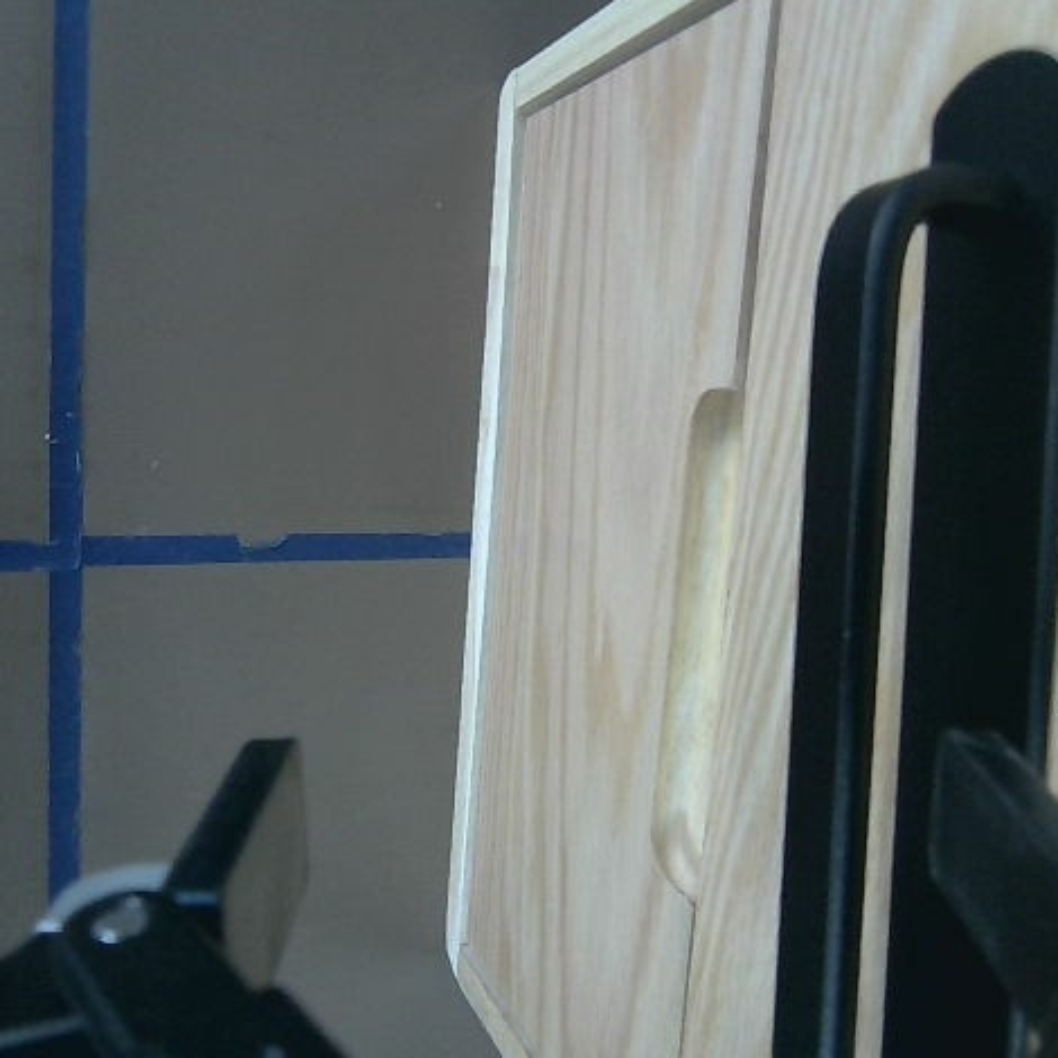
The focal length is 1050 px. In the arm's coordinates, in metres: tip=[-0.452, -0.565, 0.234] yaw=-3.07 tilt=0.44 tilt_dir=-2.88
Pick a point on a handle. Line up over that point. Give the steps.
Handle: at (996, 192)
Spot straight below the gripper: (309, 548)
Gap right in the picture: about 0.061 m
Gap up in the picture: about 0.086 m
Picture right, in the arm's axes = (cos(yaw), sin(yaw)) = (cos(-3.07), sin(-3.07)) = (-0.997, -0.072)
Picture up, in the arm's axes = (-sin(yaw), cos(yaw)) = (0.072, -0.997)
Move = gap right * picture right + gap up * picture up = 0.061 * (-0.997, -0.072) + 0.086 * (0.072, -0.997) = (-0.055, -0.090) m
New position = tip + move = (-0.452, -0.565) + (-0.055, -0.090) = (-0.507, -0.655) m
Length of the move = sqrt((-0.055)^2 + (-0.090)^2) = 0.105 m
Lined up already (within 0.02 m)? 0.105 >= 0.02, so no
